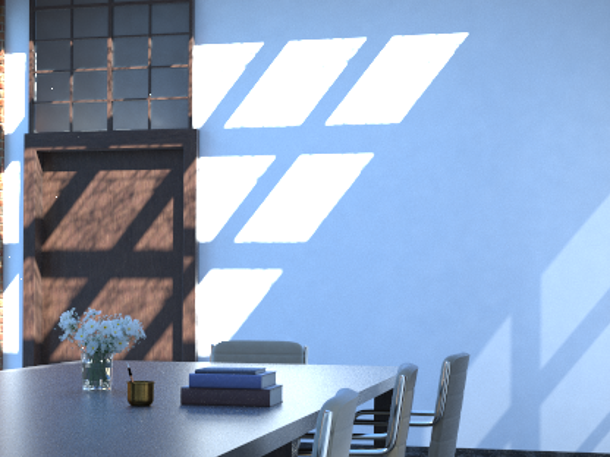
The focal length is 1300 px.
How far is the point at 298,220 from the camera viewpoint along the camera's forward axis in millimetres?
9695

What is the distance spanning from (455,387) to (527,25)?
14.8ft

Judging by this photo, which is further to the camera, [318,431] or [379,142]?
[379,142]

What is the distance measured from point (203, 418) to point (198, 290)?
6131 mm

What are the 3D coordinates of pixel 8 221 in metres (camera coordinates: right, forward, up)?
(-2.34, 10.13, 0.05)

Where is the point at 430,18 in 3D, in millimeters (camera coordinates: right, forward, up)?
(898, 9589, 1517)

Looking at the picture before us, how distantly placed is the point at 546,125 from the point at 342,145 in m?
1.46

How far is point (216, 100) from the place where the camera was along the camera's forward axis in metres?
9.86

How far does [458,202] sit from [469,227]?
0.20 metres

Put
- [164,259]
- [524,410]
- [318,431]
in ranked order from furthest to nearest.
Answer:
[164,259]
[524,410]
[318,431]

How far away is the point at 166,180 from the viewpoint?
996 centimetres

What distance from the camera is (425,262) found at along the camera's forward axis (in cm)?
950

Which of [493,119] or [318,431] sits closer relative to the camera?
[318,431]

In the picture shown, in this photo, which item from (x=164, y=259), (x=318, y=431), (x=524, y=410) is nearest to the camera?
(x=318, y=431)

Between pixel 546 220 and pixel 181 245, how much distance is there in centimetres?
271

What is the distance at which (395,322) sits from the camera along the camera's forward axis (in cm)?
951

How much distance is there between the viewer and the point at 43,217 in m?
10.1

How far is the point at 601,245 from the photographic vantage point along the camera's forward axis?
9.28 m

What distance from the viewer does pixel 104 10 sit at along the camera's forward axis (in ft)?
32.9

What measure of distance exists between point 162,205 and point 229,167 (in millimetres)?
616

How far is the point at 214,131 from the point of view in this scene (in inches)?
388

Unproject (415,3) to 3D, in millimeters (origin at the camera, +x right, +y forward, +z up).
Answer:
(795, 9620, 1629)
